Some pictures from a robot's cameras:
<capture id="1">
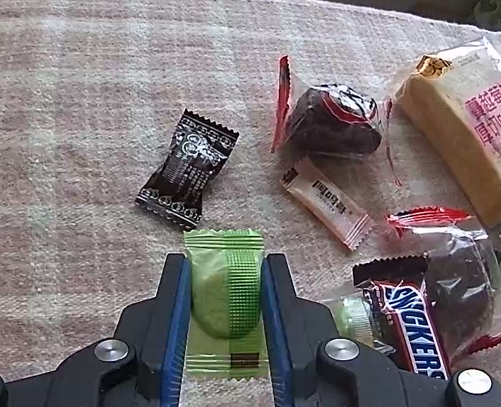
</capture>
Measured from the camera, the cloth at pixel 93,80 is 20.1 centimetres away.
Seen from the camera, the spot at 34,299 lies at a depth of 15.0 centimetres.
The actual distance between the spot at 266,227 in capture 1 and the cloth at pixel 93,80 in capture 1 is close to 11.1 centimetres.
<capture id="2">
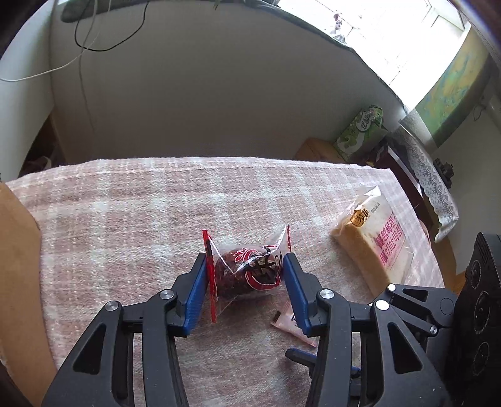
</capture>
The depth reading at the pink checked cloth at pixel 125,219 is 11.9 centimetres.
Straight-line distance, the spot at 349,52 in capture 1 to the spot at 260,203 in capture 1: 13.6 centimetres.
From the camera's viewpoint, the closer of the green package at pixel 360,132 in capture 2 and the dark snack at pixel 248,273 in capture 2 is the dark snack.
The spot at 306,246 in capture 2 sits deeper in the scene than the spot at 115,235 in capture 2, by 5.4 centimetres.
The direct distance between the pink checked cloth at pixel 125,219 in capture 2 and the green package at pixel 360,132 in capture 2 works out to 89.4 centimetres.
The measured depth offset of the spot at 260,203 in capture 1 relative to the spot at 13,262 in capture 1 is 4.7 centimetres.
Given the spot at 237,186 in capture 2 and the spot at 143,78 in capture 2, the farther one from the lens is the spot at 143,78 in capture 2.
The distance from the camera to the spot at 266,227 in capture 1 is 19.5 centimetres.
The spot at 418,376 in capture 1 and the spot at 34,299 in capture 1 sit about 13.6 centimetres from each other.
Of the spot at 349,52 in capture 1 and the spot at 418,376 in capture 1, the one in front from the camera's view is the spot at 418,376 in capture 1.
